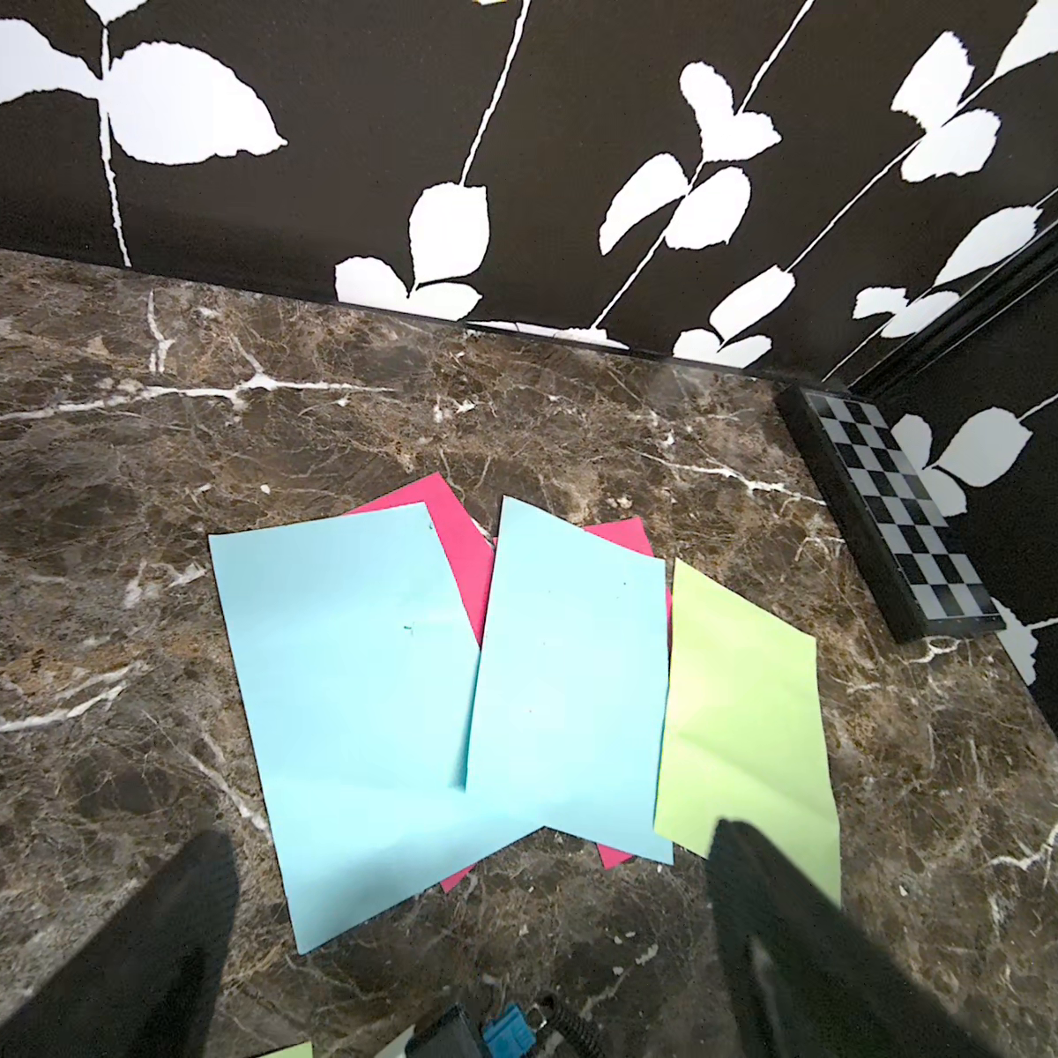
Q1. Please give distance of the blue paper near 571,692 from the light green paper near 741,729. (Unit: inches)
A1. Around 5.8 inches

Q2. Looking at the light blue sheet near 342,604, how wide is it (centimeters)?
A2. Around 13.0 centimeters

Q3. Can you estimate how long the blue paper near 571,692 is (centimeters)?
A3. Around 20.7 centimeters

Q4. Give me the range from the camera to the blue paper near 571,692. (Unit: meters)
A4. Around 0.405 meters

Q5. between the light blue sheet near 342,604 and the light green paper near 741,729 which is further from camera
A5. The light green paper

